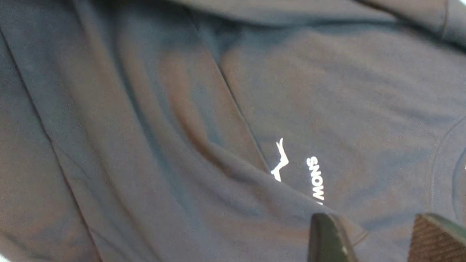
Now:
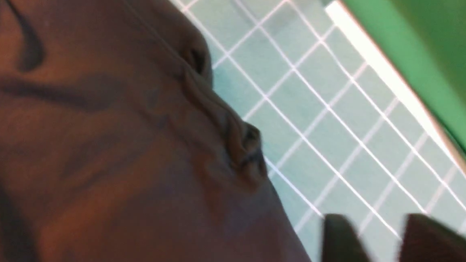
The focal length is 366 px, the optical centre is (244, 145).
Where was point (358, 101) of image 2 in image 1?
out of view
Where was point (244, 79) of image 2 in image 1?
out of view
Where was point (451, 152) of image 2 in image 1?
out of view
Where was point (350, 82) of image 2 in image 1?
out of view
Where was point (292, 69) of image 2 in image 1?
out of view
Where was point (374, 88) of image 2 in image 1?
out of view
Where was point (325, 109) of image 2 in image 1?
out of view
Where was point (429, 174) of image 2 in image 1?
out of view
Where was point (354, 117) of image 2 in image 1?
out of view
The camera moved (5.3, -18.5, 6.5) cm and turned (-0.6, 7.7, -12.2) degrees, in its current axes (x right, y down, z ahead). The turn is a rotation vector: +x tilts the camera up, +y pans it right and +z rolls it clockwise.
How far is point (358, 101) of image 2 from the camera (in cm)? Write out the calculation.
Same point in image 1: out of view, so can't triangulate
Estimated depth ~ 39.3 cm
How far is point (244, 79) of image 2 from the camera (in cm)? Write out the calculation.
Same point in image 1: out of view, so can't triangulate
Estimated depth ~ 34.8 cm
